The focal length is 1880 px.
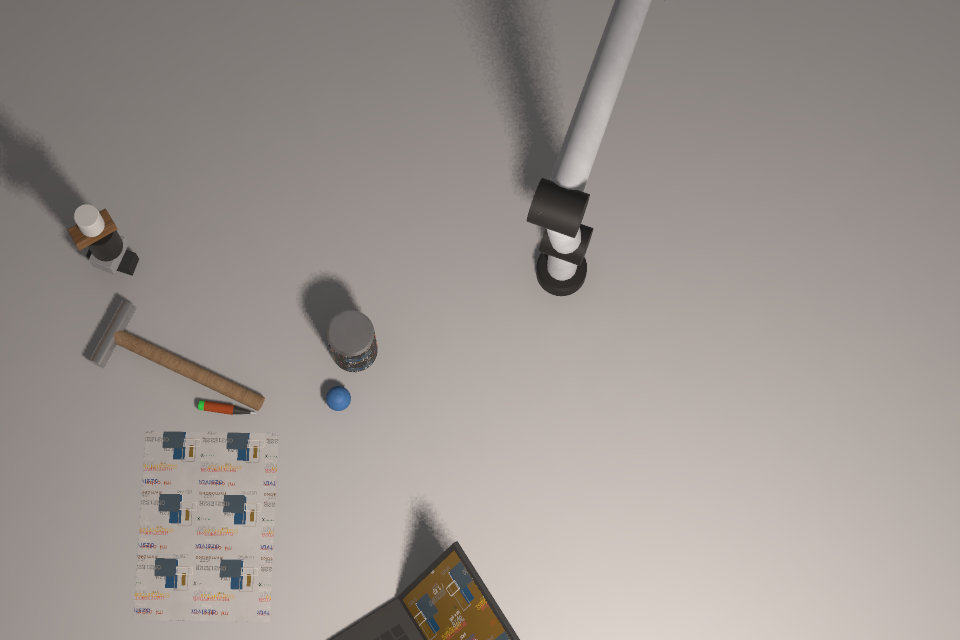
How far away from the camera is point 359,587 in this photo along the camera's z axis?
9.569ft

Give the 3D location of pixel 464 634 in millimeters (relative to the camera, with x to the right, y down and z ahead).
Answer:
(-23, 467, 2797)

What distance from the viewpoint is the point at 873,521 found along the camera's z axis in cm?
294.8

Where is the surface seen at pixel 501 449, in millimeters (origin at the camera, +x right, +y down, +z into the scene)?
(34, 205, 2976)

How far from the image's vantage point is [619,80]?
8.384 feet

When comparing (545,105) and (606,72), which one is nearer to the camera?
(606,72)

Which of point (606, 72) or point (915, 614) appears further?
point (915, 614)

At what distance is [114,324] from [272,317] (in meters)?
0.251

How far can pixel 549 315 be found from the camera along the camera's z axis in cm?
303.6

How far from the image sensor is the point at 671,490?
9.711ft

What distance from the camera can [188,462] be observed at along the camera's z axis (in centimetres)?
296.8

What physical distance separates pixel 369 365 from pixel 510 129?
46.6 centimetres

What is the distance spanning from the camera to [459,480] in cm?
296.3

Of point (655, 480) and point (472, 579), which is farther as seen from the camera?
point (655, 480)

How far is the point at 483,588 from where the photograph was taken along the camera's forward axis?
272.8cm

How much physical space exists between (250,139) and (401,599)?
0.804m

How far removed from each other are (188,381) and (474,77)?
69.4 centimetres
